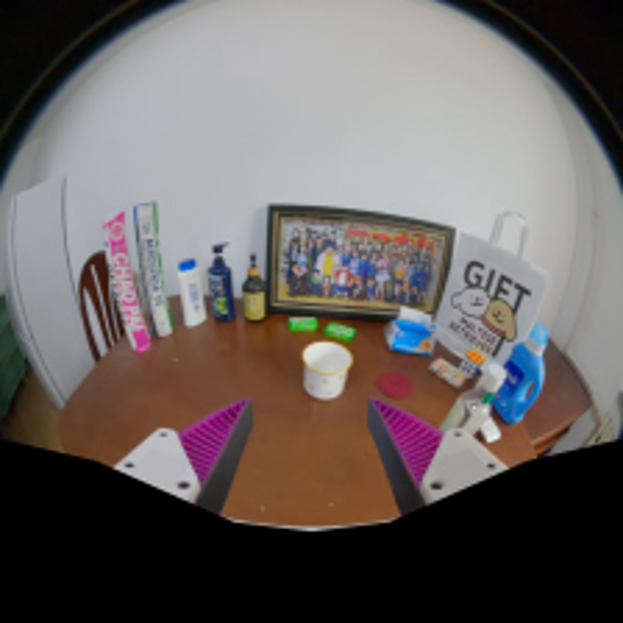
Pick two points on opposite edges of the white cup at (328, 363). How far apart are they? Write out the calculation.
True size ~ 12.0 cm
Edges: (328, 343), (328, 399)
Size in the image = 399 - 343 = 56 px
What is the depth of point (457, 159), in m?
0.605
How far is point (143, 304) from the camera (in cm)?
74.9
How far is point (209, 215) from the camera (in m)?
0.725
